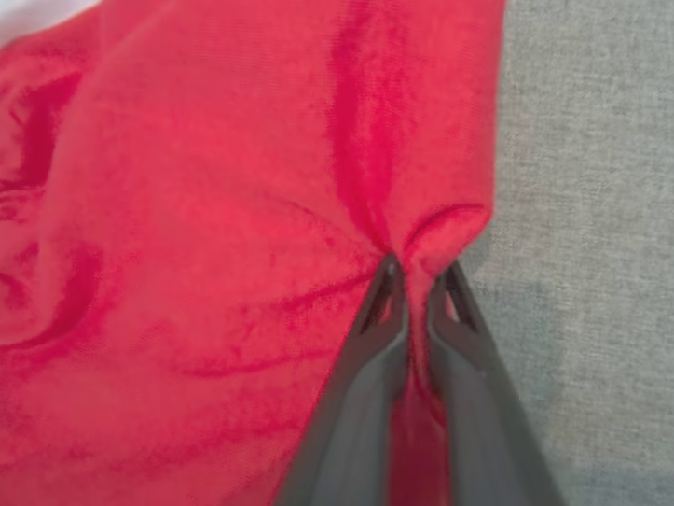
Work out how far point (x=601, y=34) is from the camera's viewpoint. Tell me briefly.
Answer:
Depth: 0.133 m.
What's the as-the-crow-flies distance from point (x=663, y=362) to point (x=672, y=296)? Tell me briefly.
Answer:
Looks like 0.019 m.
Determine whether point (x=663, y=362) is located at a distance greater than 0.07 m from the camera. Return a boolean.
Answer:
true
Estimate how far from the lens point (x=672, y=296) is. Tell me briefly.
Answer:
0.122 m or so.
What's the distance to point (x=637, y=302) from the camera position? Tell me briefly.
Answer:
Depth: 0.124 m.
